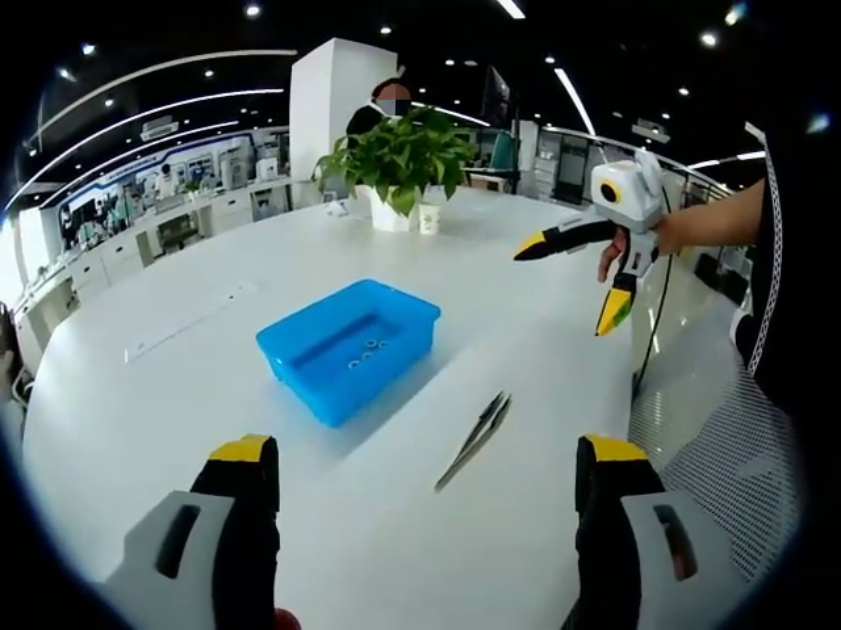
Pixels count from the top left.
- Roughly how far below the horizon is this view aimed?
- roughly 33 degrees
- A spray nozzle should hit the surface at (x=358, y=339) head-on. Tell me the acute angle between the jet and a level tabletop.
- roughly 89 degrees
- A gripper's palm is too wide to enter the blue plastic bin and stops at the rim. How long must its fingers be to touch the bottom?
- roughly 5.1 centimetres
